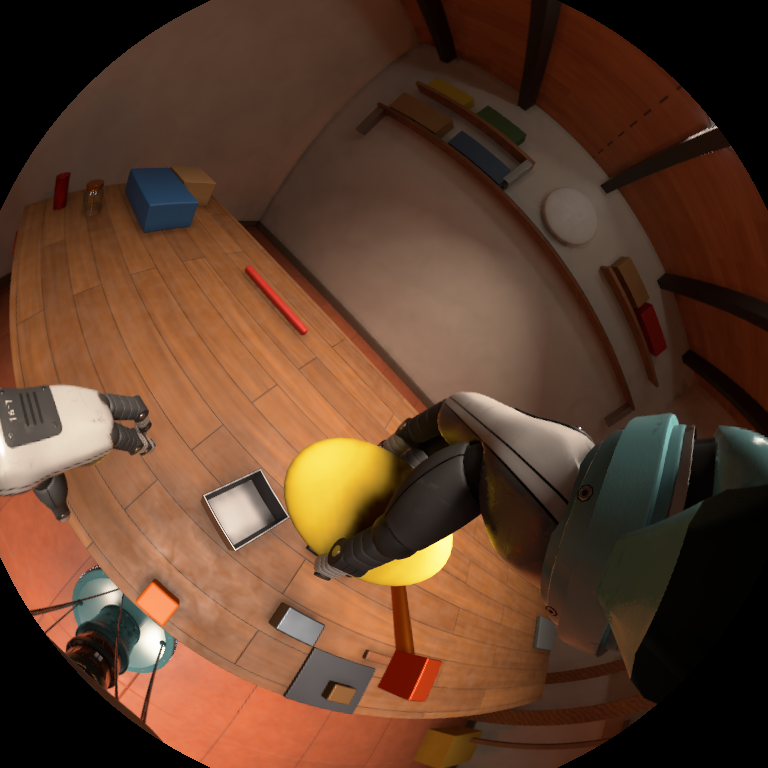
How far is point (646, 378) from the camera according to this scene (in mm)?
1767

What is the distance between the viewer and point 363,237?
2.31 m

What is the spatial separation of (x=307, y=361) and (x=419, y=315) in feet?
6.37

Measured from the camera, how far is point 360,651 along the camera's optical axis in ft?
1.14

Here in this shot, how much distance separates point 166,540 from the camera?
272 millimetres

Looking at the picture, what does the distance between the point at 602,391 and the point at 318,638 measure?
3.13m

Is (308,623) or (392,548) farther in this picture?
(308,623)

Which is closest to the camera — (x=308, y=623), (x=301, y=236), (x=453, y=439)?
(x=453, y=439)

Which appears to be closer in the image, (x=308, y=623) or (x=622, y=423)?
(x=308, y=623)

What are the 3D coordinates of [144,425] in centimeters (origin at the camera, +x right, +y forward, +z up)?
(-20.7, 14.8, -3.6)

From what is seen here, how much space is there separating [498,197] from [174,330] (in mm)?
2468

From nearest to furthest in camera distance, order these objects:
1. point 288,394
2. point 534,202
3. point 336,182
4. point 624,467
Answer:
1. point 624,467
2. point 288,394
3. point 534,202
4. point 336,182

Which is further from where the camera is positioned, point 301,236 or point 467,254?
point 301,236

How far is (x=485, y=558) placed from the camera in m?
0.81

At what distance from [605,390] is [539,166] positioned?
239.3 centimetres

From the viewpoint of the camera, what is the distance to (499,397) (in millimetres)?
2592

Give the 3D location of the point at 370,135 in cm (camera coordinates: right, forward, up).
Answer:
(-13.9, 171.6, 255.6)

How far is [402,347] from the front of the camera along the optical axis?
274.3 centimetres

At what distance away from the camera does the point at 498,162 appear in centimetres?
140.0

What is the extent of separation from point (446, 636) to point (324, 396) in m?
0.87

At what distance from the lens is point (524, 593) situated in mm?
825

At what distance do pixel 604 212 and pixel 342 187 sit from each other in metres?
2.65

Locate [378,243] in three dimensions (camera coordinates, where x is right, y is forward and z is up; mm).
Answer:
(-56, 2297, 1419)
